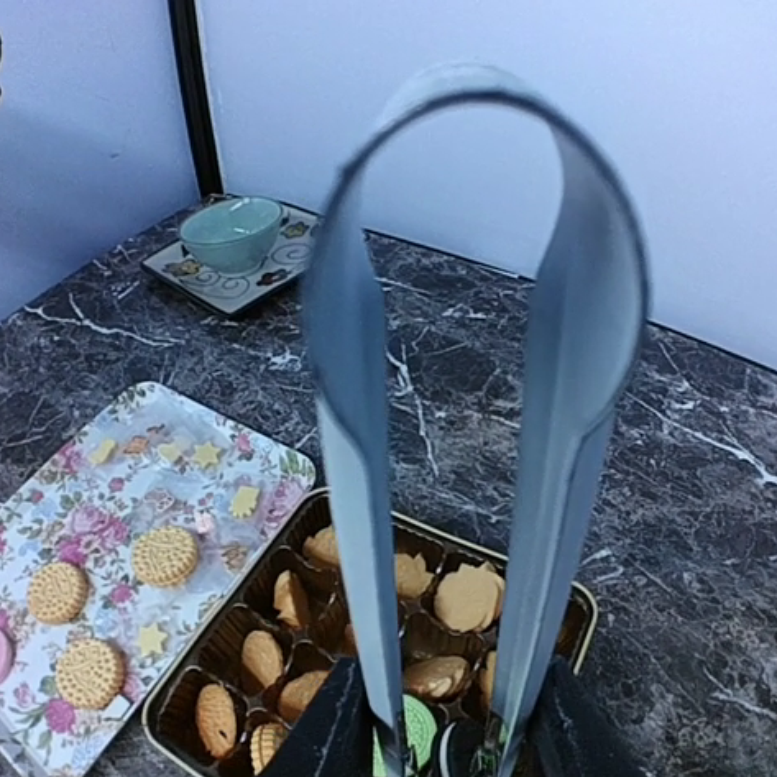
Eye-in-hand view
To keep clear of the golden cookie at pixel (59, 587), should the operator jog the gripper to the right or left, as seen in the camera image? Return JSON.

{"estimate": "right"}

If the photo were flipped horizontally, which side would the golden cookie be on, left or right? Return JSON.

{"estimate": "right"}

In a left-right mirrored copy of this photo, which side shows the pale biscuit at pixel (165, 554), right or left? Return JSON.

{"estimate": "right"}

